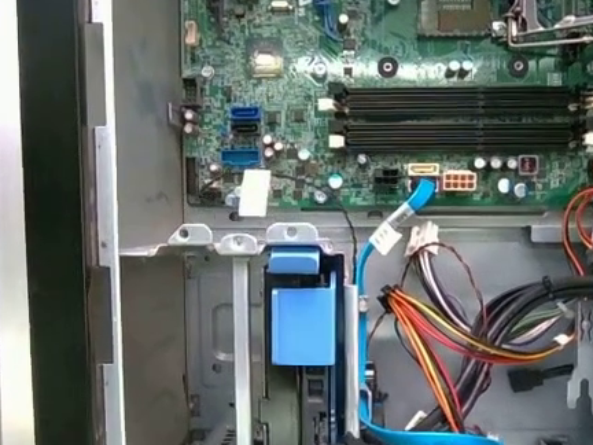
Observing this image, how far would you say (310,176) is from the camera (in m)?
0.323

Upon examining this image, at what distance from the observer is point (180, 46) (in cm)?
33.2

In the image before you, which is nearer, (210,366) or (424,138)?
(424,138)

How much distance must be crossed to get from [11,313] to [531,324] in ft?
1.073

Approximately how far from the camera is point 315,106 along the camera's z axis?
1.063 feet

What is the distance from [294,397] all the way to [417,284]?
0.157 meters

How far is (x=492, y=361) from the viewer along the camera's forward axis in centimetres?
25.2

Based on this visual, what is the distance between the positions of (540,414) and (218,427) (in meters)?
0.201

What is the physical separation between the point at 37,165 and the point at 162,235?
5.02 inches

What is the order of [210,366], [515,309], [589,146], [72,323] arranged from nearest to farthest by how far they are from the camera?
[72,323]
[515,309]
[589,146]
[210,366]

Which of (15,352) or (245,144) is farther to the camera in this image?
(15,352)

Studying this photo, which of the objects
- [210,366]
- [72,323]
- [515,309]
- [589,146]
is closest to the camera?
[72,323]

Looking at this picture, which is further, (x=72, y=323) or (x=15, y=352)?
(x=15, y=352)

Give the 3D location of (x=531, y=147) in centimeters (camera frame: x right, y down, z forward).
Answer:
(13.5, -4.3, 30.6)

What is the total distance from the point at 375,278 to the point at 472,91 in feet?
0.400

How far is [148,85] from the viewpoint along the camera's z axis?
283mm

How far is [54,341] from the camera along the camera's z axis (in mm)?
173

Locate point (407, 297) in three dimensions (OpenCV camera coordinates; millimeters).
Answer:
(57, 39, 278)

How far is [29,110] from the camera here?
17.4cm

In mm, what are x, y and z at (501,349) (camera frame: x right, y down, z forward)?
(98, 61, 251)

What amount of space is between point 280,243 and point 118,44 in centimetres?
12.5

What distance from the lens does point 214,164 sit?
1.052ft

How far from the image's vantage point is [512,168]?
30.4 centimetres
